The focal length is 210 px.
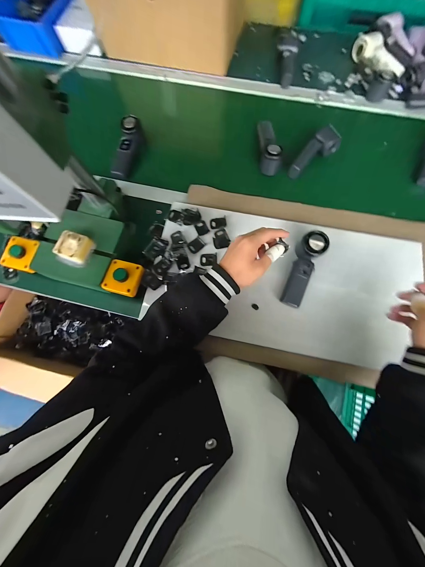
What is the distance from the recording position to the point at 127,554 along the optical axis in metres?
0.131

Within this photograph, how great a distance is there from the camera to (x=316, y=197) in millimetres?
720

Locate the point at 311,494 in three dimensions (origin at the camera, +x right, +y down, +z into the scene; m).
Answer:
(0.083, 0.176, 0.178)

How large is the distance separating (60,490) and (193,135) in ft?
3.339

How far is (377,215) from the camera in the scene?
1.928 feet

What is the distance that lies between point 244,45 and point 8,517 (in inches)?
43.73

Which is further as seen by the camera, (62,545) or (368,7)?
(368,7)

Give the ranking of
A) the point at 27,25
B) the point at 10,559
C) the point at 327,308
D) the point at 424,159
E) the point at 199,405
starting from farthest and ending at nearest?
the point at 27,25
the point at 424,159
the point at 327,308
the point at 199,405
the point at 10,559

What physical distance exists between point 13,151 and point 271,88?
788 mm

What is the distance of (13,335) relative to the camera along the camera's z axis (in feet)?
2.269

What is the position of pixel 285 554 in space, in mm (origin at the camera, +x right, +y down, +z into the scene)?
(46, 170, 134)

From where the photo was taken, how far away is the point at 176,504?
0.149 metres

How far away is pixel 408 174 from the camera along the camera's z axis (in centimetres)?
56.0

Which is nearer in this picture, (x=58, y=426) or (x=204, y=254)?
(x=58, y=426)

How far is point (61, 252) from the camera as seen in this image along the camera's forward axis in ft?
1.394

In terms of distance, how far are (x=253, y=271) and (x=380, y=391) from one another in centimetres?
29.5

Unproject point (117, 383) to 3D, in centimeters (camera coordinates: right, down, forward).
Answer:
(-12.0, 12.7, 26.8)

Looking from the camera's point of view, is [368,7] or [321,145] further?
[368,7]

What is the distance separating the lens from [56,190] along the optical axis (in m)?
0.204

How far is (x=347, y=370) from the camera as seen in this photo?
0.412 metres

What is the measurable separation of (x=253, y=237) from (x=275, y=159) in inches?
12.43

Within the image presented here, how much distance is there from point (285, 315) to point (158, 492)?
0.415 meters

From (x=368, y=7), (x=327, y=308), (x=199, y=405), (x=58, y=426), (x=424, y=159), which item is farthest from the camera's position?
(x=368, y=7)
